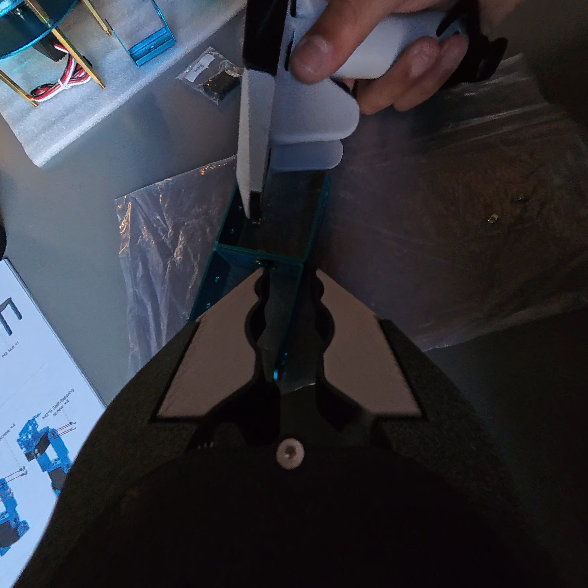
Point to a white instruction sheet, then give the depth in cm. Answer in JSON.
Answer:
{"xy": [35, 397], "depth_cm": 16.5}

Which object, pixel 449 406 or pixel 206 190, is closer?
pixel 449 406

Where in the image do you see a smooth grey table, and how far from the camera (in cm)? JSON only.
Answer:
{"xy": [79, 203], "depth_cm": 20.2}

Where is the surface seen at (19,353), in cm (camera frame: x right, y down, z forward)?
(-19.4, 4.2, 17.5)

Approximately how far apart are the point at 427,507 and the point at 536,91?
25.4 cm

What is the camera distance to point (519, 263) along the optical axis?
0.465 feet

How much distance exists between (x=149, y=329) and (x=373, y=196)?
0.175 metres

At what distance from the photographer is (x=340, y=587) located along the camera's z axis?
0.037 meters

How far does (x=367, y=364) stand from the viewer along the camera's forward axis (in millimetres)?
76

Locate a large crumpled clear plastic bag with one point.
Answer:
[445,222]

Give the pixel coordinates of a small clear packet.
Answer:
(211, 74)

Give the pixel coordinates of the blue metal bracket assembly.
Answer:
(254,251)

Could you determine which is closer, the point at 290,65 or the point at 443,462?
the point at 443,462

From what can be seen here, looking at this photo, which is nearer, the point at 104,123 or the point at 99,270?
the point at 99,270

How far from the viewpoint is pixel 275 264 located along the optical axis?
5.72 inches

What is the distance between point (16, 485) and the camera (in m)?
0.152

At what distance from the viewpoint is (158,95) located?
220mm

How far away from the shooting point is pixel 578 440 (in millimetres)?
119

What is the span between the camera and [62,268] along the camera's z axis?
0.189 m

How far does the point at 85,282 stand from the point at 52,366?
61 mm

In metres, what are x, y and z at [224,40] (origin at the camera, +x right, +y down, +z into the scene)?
(-0.064, -0.231, 0.224)

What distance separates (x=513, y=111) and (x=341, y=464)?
0.779 feet
